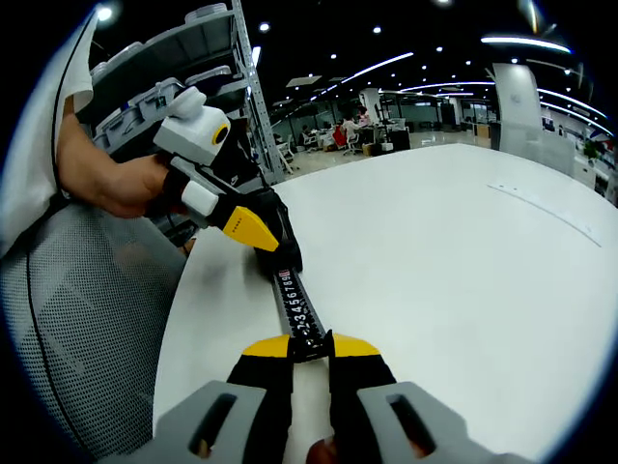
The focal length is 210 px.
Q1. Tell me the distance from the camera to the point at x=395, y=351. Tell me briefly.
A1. Depth: 116 mm.

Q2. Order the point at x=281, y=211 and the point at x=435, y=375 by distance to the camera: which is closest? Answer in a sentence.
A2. It's the point at x=435, y=375.

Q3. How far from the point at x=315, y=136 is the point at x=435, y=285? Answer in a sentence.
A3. I get 6051 mm.

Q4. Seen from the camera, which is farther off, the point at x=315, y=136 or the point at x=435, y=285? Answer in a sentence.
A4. The point at x=315, y=136 lies farther out.

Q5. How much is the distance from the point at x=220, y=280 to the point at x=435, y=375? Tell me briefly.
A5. ~242 mm

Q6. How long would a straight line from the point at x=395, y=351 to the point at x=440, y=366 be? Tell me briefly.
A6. Around 35 mm.

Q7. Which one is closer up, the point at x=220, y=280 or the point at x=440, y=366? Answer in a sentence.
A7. The point at x=440, y=366 is nearer the lens.

